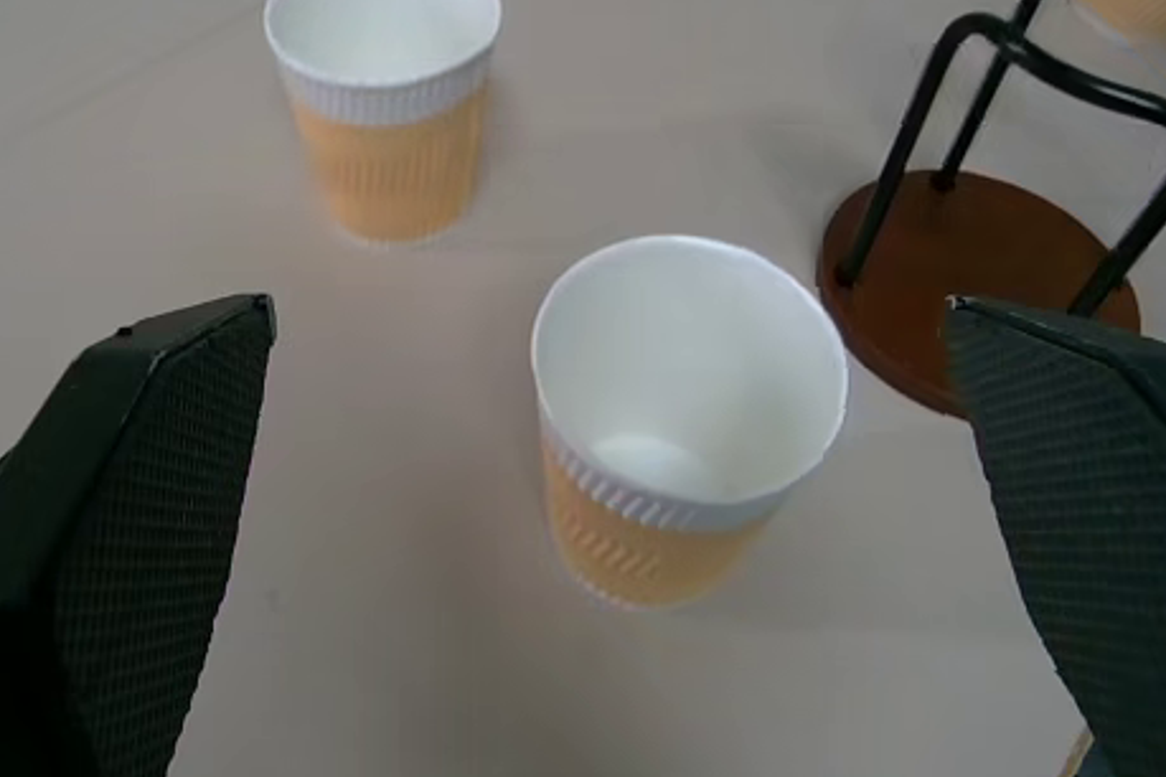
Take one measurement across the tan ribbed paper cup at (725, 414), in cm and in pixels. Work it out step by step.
Actual size ~ 6.7 cm
Edge pixels: (542, 433), (843, 402)
Apparent size = sqrt((843 - 542)**2 + (433 - 402)**2) = 303 px
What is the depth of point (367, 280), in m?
0.353
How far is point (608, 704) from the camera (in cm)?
26.3
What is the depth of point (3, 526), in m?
0.063
